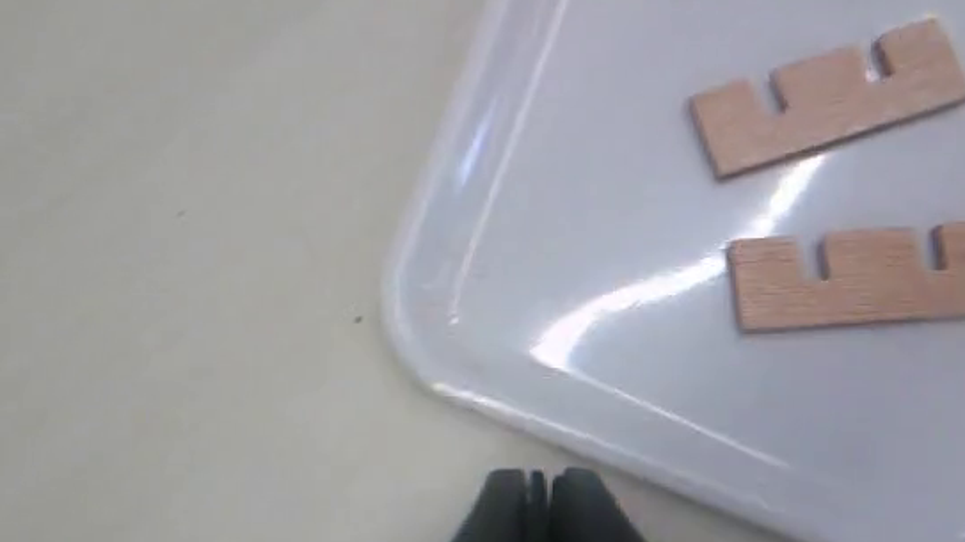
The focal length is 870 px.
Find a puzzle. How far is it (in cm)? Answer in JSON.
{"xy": [875, 281], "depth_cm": 24.8}
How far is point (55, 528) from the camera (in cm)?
24.5
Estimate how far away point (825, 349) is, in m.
0.248
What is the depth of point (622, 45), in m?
0.263
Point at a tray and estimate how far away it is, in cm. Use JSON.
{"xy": [942, 455], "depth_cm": 24.2}
